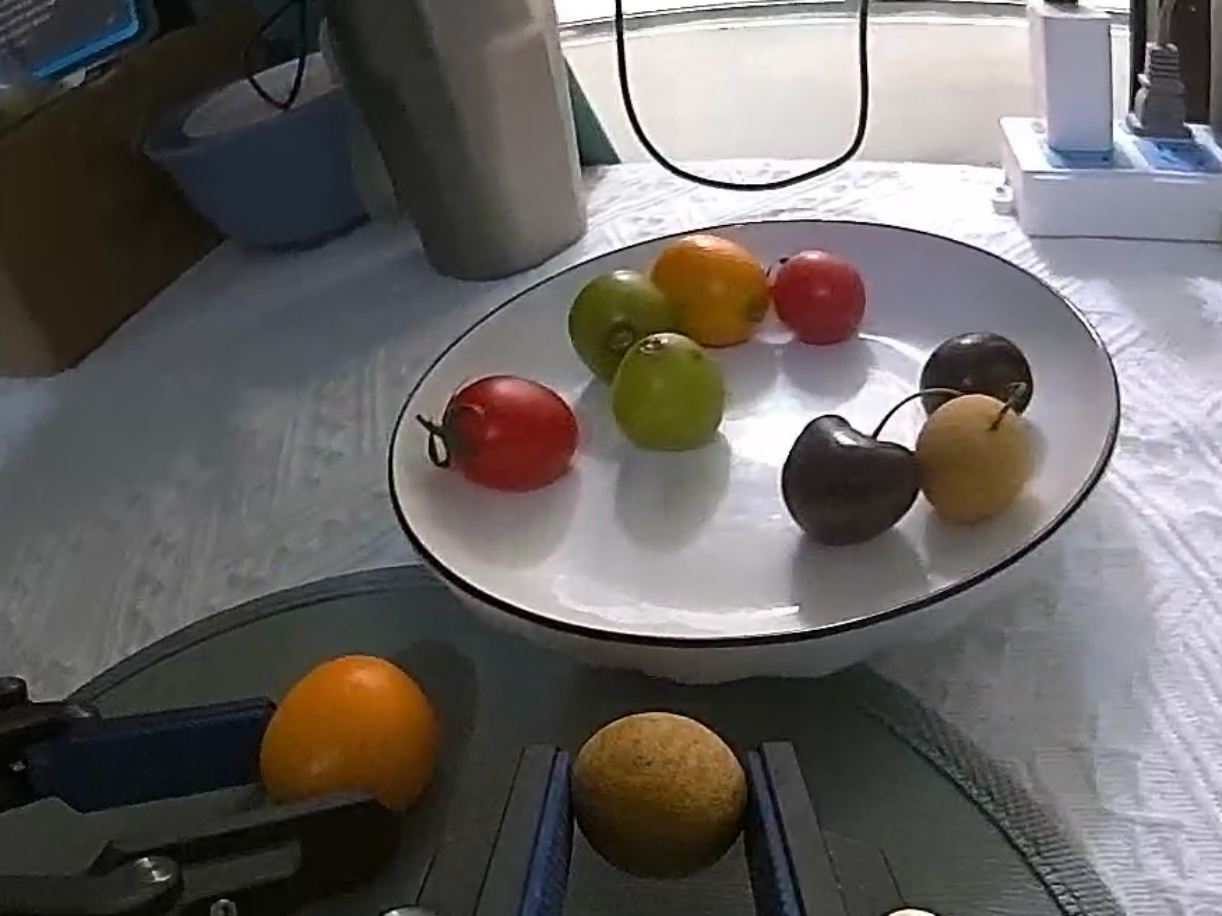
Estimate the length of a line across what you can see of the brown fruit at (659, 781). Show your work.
True size ≈ 2.3 cm
Opposite edges: (659, 712), (659, 880)
Size in the image = 880 − 712 = 168 px
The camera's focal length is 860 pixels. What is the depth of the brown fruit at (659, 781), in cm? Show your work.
Depth = focal length × true size / size in the image = 860 × 2.3 / 168 = 11.8 cm
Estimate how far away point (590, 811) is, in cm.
11.4
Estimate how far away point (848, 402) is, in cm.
22.5
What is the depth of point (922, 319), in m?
0.238
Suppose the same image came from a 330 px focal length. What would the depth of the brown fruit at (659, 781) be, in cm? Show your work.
Depth = focal length × true size / size in the image = 330 × 2.3 / 168 = 4.5 cm
